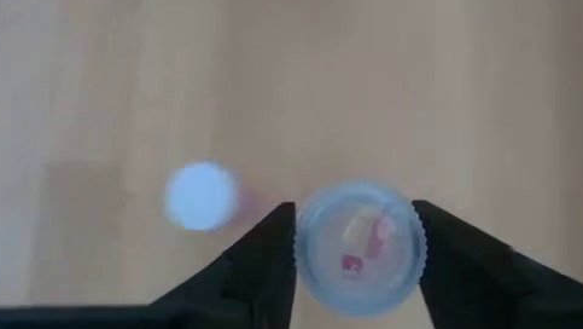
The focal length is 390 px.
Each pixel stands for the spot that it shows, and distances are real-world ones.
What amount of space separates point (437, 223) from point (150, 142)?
17.8 centimetres

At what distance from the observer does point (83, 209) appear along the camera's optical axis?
0.733ft

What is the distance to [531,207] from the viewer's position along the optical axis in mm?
201

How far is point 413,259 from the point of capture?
0.088 m

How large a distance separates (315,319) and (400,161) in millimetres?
95

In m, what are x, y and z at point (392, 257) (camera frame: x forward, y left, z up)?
(0.088, -0.023, -0.021)

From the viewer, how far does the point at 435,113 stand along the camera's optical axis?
0.211 metres

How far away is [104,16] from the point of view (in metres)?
0.233

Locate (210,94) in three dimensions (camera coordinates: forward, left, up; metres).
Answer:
(0.223, 0.045, 0.039)

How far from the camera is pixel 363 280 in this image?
0.290 feet

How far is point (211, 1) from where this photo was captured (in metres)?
0.228

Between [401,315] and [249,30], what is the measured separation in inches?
6.94

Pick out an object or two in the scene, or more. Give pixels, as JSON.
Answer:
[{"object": "clear bottle", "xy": [359, 247]}]

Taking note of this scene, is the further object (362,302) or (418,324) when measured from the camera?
(418,324)

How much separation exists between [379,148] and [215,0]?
5.01 inches

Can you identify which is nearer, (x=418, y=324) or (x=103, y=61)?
(x=418, y=324)

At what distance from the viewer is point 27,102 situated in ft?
0.762
